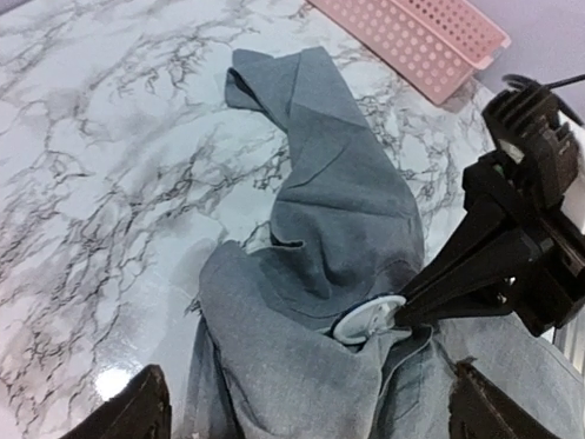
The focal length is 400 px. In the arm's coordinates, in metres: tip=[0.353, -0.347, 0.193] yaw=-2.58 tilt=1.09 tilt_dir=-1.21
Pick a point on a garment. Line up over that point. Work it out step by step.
Garment: at (281, 399)
Going straight down, the gripper lands at: (232, 409)
Gap right in the picture ≈ 0.022 m
Gap up in the picture ≈ 0.006 m
Picture right, in the arm's axes = (cos(yaw), sin(yaw)) = (cos(-2.58), sin(-2.58)) = (-0.846, -0.533)
Picture up, in the arm's axes = (-sin(yaw), cos(yaw)) = (0.533, -0.846)
Move = gap right × picture right + gap up × picture up = 0.022 × (-0.846, -0.533) + 0.006 × (0.533, -0.846) = (-0.015, -0.017) m
Target = tip + move = (0.353, -0.347) + (-0.015, -0.017) = (0.338, -0.364) m
Distance to move = √((-0.015)² + (-0.017)²) = 0.023 m
Lined up before the move (within 0.02 m)? 0.023 ≥ 0.02, so no
